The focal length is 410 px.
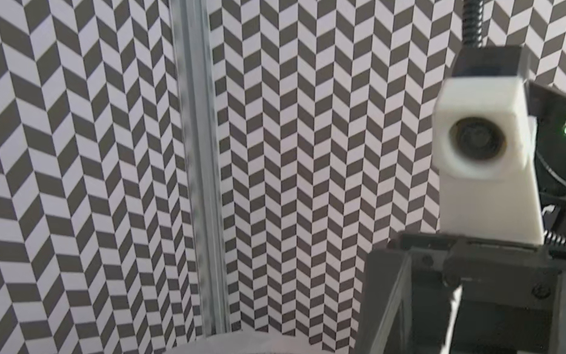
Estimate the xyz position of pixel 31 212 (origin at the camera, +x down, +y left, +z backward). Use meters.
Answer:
(0.033, 0.204, -0.435)

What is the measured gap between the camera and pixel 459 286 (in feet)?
0.560

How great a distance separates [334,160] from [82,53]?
305 millimetres

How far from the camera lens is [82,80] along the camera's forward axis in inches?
18.52

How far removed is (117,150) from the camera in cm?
52.0

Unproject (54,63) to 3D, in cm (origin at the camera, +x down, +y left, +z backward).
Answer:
(-8.8, 18.3, -44.2)

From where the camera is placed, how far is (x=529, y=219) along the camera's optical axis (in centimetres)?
15.7

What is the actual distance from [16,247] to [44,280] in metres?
0.043

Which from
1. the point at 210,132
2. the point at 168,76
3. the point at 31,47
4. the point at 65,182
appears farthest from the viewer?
the point at 210,132

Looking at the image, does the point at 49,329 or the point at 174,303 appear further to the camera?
the point at 174,303

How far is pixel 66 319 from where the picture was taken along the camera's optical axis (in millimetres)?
481

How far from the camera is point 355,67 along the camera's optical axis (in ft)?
1.845

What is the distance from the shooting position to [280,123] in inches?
24.46

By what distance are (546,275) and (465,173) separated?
0.175ft

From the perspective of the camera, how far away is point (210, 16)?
0.601 m

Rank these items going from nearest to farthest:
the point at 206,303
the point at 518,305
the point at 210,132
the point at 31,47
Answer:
the point at 518,305, the point at 31,47, the point at 210,132, the point at 206,303

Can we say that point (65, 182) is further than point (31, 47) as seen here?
Yes

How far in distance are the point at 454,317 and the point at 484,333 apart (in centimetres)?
1.6

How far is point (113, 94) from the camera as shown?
1.666ft

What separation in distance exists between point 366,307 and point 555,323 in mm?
74

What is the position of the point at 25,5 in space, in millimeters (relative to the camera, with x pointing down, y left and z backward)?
(-122, 188, -413)

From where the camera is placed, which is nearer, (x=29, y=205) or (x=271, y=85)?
(x=29, y=205)

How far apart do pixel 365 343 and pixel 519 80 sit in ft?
0.363
